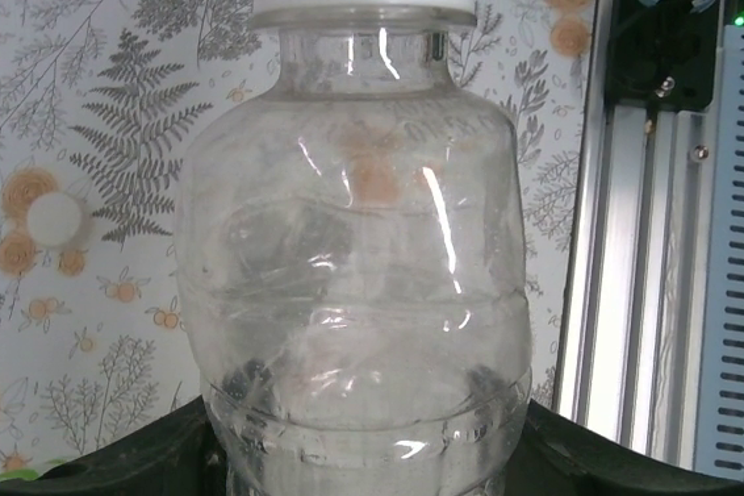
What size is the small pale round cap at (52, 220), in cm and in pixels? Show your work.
True size ≈ 4.0 cm
Edge pixels: (26, 220), (83, 220)
Size in pixels = 83 - 26 = 57 px
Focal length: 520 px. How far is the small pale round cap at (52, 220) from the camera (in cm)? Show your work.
Depth = focal length × true size / size in pixels = 520 × 4.0 / 57 = 36.5 cm
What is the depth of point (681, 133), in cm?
35.4
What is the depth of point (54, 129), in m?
0.359
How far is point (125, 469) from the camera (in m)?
0.076
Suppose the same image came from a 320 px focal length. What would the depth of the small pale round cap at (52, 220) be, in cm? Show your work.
Depth = focal length × true size / size in pixels = 320 × 4.0 / 57 = 22.5 cm
